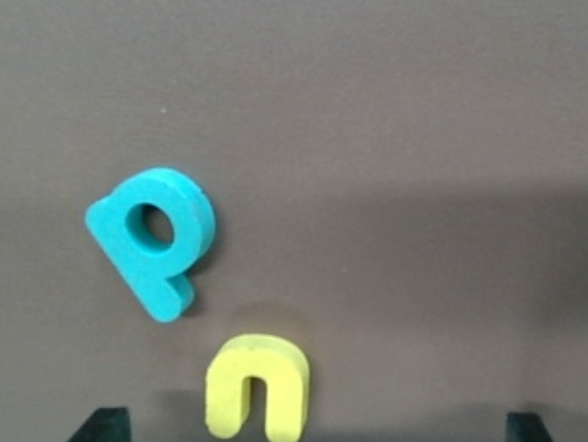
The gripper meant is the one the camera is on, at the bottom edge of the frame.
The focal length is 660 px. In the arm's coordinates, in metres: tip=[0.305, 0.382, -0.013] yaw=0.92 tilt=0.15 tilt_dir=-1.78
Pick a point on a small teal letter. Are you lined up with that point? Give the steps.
Small teal letter: pixel (150, 264)
Spot straight below the gripper: (324, 429)
Error right in the picture ≈ -0.036 m
Error up in the picture ≈ 0.046 m
Picture right, in the arm's axes = (cos(yaw), sin(yaw)) = (cos(0.92), sin(0.92)) = (0.606, 0.796)
Picture up, in the arm's axes = (-sin(yaw), cos(yaw)) = (-0.796, 0.606)
Move = error right * picture right + error up * picture up = -0.036 * (0.606, 0.796) + 0.046 * (-0.796, 0.606) = (-0.058, -0.001) m
New position = tip + move = (0.305, 0.382) + (-0.058, -0.001) = (0.247, 0.381) m
Distance to move = sqrt((-0.058)^2 + (-0.001)^2) = 0.058 m
Lined up (within 0.02 m)? 0.058 >= 0.02, so no
